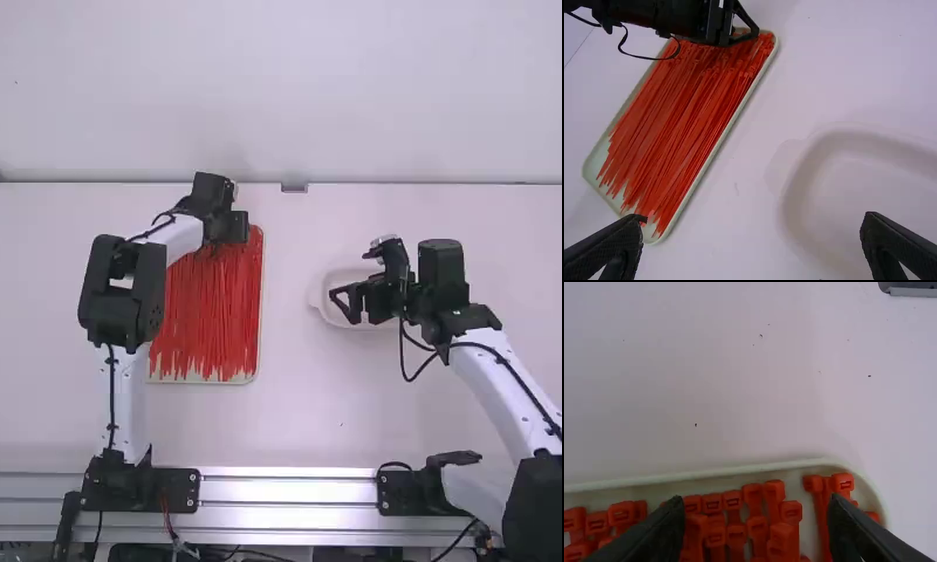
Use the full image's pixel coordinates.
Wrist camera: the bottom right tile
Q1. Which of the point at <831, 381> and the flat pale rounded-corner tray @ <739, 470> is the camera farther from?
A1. point at <831, 381>

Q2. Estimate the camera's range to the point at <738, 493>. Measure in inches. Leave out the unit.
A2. 4.2

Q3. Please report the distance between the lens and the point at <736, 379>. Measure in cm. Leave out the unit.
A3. 12.5

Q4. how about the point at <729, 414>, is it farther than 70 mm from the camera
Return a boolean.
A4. true

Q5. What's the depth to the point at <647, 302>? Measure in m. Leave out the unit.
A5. 0.122

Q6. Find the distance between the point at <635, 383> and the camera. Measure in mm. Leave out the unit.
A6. 114

